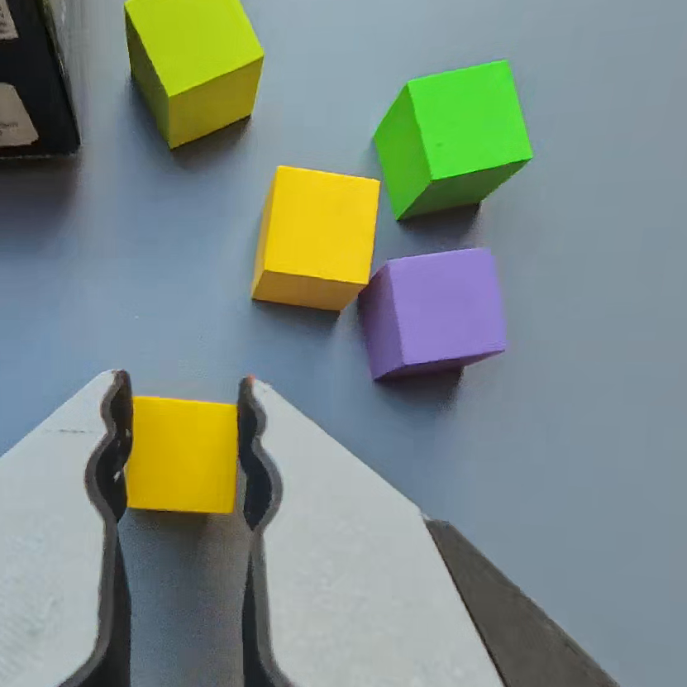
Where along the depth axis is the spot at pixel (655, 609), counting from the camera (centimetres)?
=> Maybe 20 cm.
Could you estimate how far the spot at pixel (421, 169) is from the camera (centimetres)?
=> Approximately 18 cm.
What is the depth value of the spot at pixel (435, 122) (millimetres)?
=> The camera is 178 mm from the spot at pixel (435, 122).
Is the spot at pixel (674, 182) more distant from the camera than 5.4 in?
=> Yes
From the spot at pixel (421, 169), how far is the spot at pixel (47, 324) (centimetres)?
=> It comes to 10 cm.
